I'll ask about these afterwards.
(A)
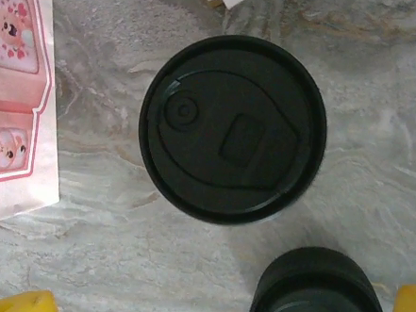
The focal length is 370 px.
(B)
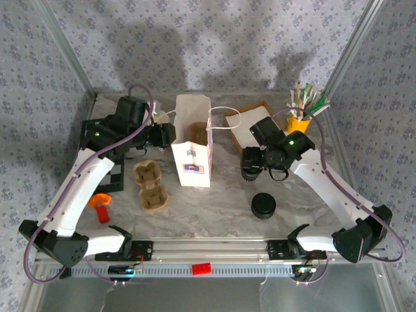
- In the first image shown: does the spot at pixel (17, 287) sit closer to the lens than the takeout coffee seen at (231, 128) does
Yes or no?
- No.
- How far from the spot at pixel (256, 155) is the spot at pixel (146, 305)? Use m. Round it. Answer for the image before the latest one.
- 0.20 m.
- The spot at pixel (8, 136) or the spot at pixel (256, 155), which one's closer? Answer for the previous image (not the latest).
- The spot at pixel (256, 155).
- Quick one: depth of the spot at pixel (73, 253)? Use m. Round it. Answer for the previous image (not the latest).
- 0.31 m.
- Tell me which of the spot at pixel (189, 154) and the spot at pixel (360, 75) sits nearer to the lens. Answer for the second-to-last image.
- The spot at pixel (189, 154).
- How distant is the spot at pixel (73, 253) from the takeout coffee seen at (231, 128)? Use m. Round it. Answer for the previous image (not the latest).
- 0.22 m.
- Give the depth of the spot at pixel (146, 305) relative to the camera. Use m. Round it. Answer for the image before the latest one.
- 0.30 m.
